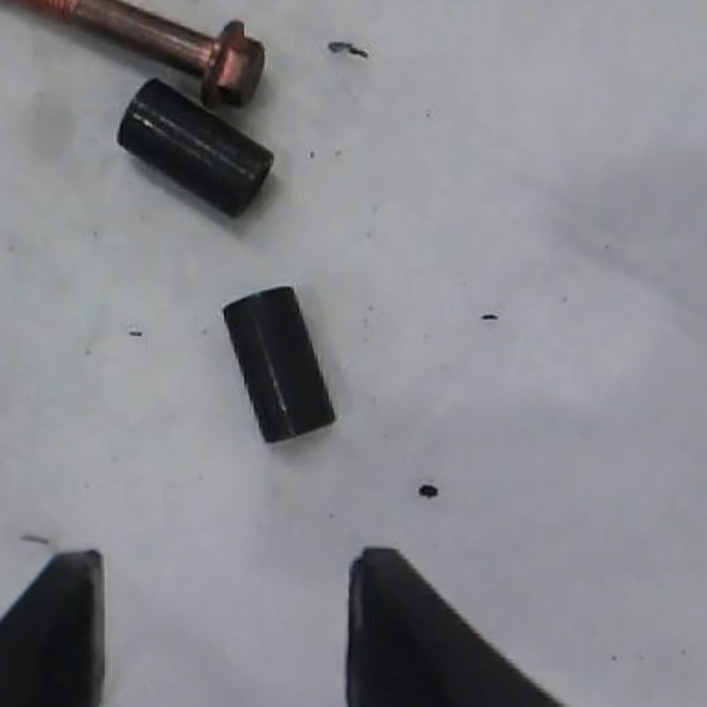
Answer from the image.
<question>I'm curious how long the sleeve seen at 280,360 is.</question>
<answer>Judging from the image, the sleeve seen at 280,360 is about 3cm long.</answer>
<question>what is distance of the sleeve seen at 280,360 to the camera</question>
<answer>From the lens, the sleeve seen at 280,360 is about 21cm away.</answer>
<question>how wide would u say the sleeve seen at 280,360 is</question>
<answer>The breadth of the sleeve seen at 280,360 is about 2cm.</answer>
